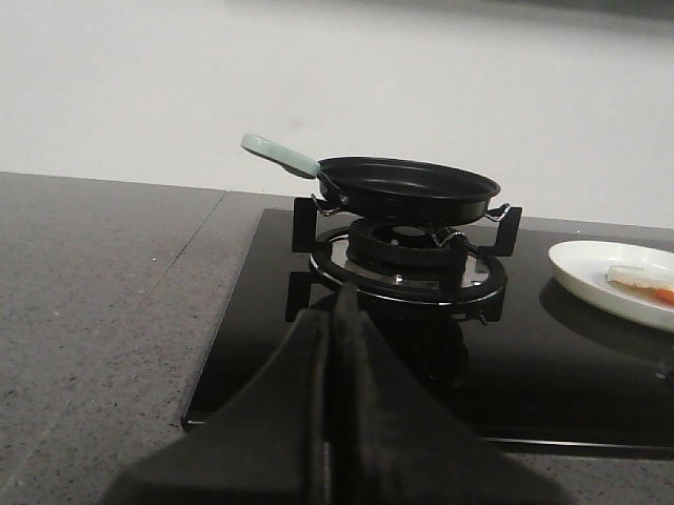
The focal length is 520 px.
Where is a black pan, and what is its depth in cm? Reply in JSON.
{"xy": [417, 184], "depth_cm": 51.6}
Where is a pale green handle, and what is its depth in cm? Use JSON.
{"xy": [300, 165], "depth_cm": 37.0}
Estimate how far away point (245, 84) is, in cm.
69.1
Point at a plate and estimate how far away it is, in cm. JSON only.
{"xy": [581, 262], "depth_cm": 52.0}
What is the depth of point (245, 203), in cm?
67.9
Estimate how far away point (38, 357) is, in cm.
30.1
